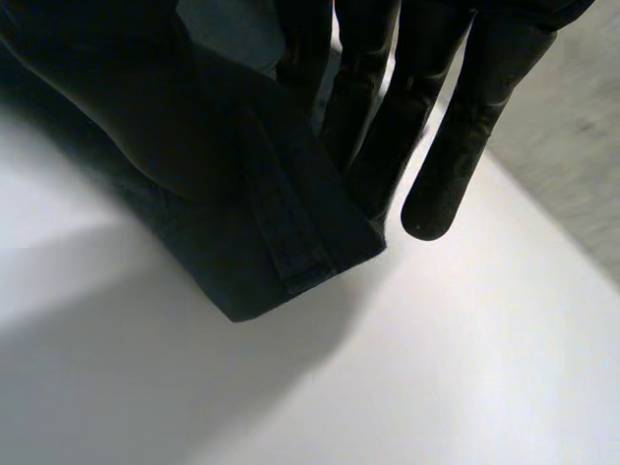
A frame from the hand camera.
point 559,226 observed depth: 54 centimetres
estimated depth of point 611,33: 46 centimetres
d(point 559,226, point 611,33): 24 centimetres
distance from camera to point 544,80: 51 centimetres
